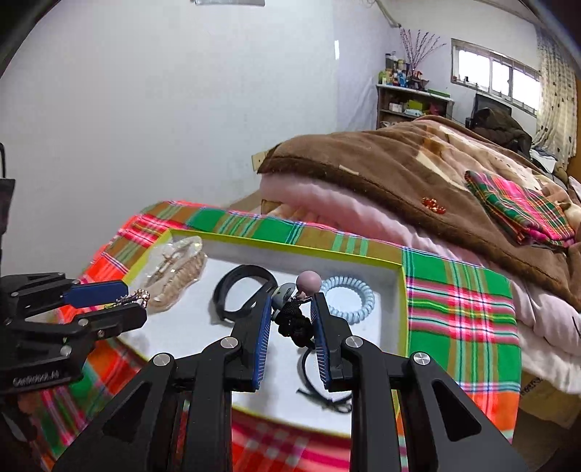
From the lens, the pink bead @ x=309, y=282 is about 5.0 inches away.
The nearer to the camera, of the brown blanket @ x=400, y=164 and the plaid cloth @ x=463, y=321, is the plaid cloth.
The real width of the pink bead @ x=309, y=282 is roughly 0.6 inches.
